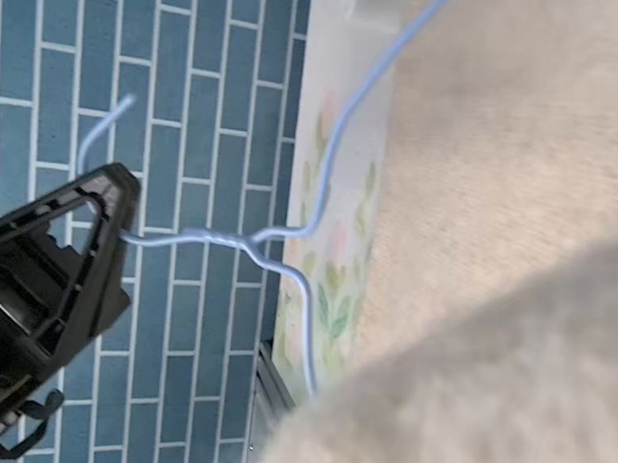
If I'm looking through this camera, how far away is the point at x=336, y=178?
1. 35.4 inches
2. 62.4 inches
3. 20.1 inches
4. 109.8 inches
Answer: 3
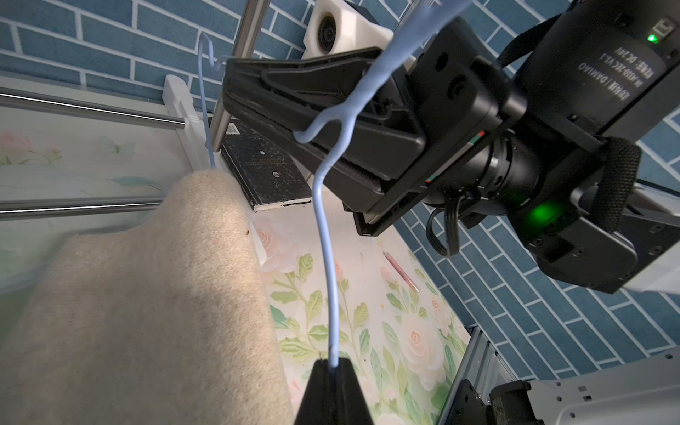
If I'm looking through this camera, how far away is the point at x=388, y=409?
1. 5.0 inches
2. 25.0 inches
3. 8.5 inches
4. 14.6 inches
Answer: 4
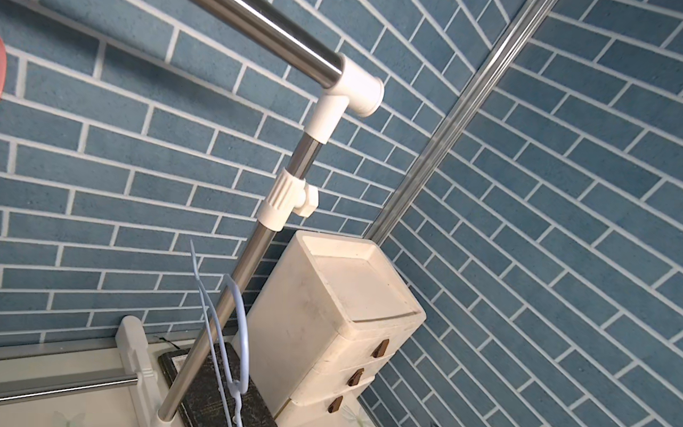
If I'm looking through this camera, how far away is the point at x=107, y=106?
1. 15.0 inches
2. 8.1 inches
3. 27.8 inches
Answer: 1
